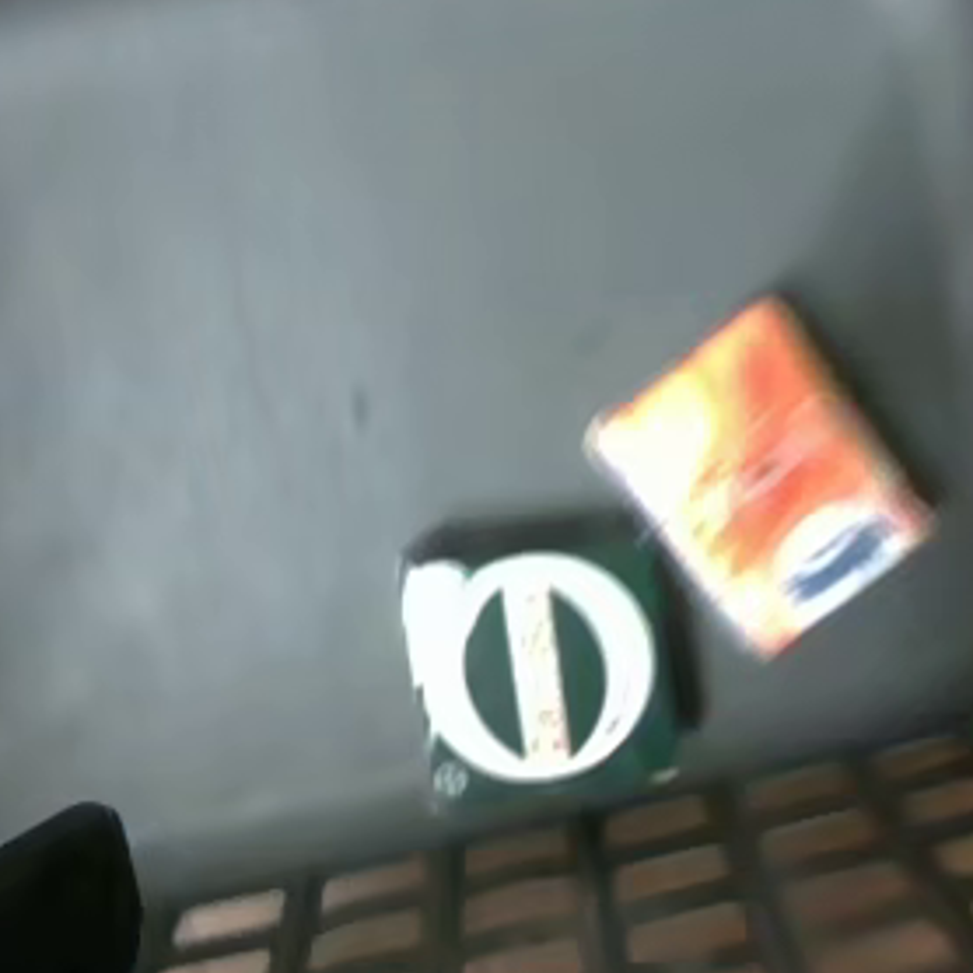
**Could a parallel gripper set to 1 inch close around the orange box?**
no

**distance from camera to the orange box? Give it in inches. Round it.**
12

**What's the range from the camera to the green pack? Give it in inches. Round it.**
11

